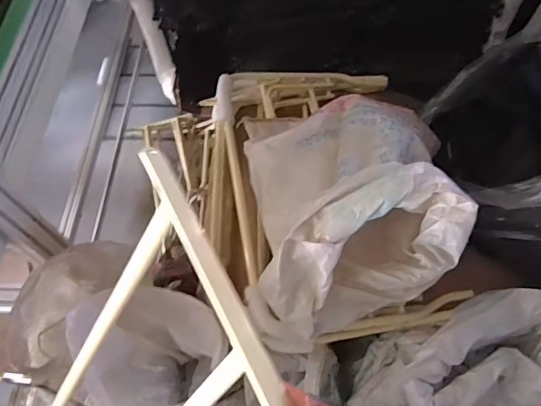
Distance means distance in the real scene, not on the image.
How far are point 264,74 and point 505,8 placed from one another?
31.47 inches

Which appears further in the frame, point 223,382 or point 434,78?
point 434,78

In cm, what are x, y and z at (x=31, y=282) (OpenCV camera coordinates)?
(-51.1, 17.0, 100.1)

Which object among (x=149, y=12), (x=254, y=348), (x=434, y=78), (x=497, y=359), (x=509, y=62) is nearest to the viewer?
(x=254, y=348)

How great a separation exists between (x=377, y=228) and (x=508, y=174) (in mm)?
425

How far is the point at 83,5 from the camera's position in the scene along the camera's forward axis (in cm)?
129.2

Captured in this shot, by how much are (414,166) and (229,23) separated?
3.018 feet

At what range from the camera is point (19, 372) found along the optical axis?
93.5cm

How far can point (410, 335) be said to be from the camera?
113.1 cm

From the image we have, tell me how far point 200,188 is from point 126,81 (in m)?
0.734

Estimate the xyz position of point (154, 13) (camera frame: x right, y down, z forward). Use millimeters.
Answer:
(-357, -586, 1445)

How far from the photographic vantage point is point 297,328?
0.889 metres

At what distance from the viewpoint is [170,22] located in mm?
1483

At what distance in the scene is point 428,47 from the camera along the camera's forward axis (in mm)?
1556

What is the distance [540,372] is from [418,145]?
0.571 meters

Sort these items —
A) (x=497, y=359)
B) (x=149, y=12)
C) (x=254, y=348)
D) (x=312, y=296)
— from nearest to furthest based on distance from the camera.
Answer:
(x=254, y=348) → (x=312, y=296) → (x=497, y=359) → (x=149, y=12)

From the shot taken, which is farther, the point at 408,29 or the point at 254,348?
the point at 408,29

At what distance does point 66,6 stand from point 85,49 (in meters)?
1.169

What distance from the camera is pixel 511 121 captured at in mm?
1248

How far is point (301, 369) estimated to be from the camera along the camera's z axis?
3.694 ft

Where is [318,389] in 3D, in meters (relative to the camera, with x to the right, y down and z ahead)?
(0.106, 0.413, 1.039)

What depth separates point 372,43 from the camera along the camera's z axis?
5.021 ft

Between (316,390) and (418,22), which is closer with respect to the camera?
(316,390)
